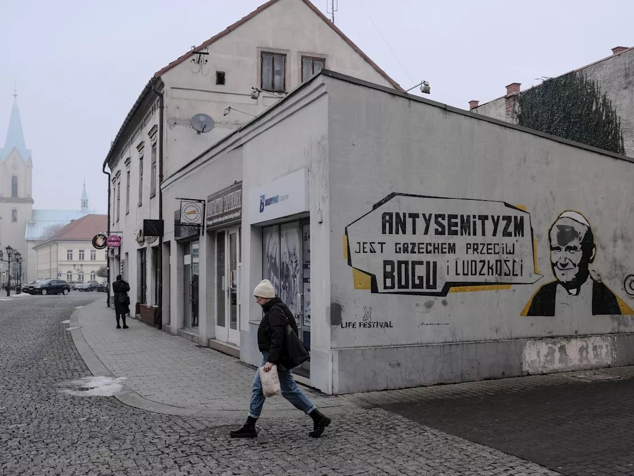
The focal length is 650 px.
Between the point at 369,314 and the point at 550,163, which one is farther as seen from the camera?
the point at 550,163

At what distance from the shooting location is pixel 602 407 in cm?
772

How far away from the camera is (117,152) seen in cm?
3087

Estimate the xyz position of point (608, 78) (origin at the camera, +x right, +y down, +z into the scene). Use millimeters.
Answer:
(10082, -5495, 22427)

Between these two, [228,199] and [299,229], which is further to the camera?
[228,199]

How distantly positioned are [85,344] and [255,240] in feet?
21.2

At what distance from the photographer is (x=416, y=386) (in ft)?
29.7

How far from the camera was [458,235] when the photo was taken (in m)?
9.79

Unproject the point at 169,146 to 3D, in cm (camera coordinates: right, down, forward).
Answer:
(-437, -270, 1946)

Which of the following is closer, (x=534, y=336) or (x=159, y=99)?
(x=534, y=336)

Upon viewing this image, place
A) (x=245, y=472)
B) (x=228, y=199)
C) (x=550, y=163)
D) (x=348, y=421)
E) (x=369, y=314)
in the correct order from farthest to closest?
(x=228, y=199) → (x=550, y=163) → (x=369, y=314) → (x=348, y=421) → (x=245, y=472)

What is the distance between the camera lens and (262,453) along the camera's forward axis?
5961mm

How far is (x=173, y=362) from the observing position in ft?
39.9

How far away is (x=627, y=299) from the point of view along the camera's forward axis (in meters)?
11.2

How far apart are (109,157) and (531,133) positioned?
1039 inches

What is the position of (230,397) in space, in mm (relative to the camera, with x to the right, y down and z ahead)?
(-1143, 2110, 8691)

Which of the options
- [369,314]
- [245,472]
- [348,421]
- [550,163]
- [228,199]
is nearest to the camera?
[245,472]

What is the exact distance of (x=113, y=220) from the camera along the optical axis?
32.6 metres

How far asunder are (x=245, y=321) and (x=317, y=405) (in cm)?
392

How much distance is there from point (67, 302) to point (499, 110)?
27.8 metres

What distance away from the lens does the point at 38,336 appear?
59.4 feet

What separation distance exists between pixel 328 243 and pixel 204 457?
374 centimetres

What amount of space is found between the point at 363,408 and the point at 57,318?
2087cm
